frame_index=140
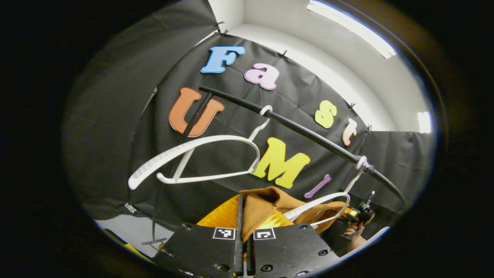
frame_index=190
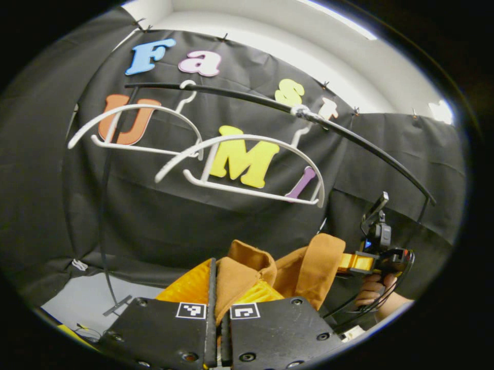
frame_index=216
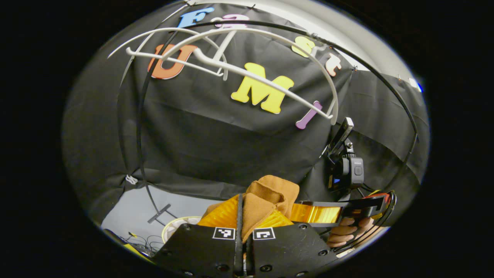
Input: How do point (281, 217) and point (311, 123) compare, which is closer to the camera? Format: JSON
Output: {"answer": "point (281, 217)"}
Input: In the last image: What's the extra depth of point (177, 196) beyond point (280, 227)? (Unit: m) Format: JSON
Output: {"answer_m": 0.954}
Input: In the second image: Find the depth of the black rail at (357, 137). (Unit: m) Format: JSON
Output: {"answer_m": 0.243}
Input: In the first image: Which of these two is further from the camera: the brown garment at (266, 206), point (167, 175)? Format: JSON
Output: {"answer": "point (167, 175)"}
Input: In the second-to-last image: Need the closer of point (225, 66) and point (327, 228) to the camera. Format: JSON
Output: {"answer": "point (225, 66)"}
